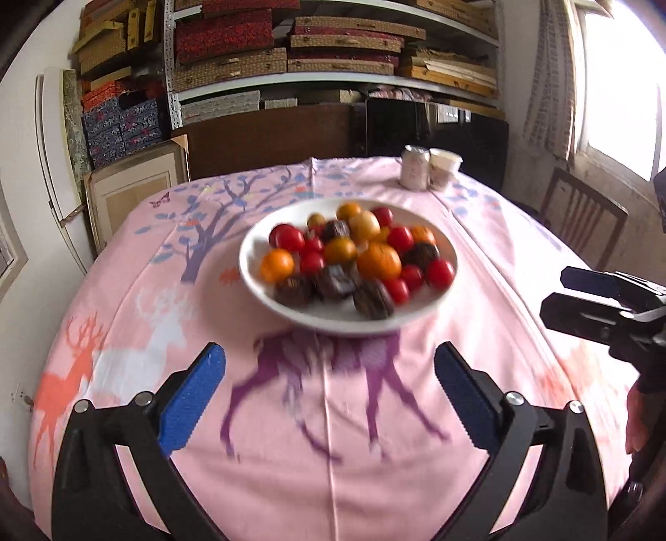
Of the surface at [345, 192] and the surface at [179, 121], which one is farther from the camera?
A. the surface at [345, 192]
B. the surface at [179, 121]
-> B. the surface at [179, 121]
Of the surface at [527, 210] and the surface at [257, 489], which one is farther from the camera?
A. the surface at [257, 489]
B. the surface at [527, 210]
-> B. the surface at [527, 210]
Of the surface at [140, 274] and the surface at [202, 476], which one is farther from the camera?
A. the surface at [202, 476]
B. the surface at [140, 274]
-> B. the surface at [140, 274]
Find the real distance, not the image one, between the surface at [179, 121] and the surface at [257, 489].
A. 77.2 cm
B. 137.6 cm
C. 43.3 cm
D. 245.2 cm
-> B. 137.6 cm
Can you measure the surface at [527, 210] to the surface at [140, 274]?
A. 175.1 cm
B. 825.5 cm
C. 380.2 cm
-> A. 175.1 cm
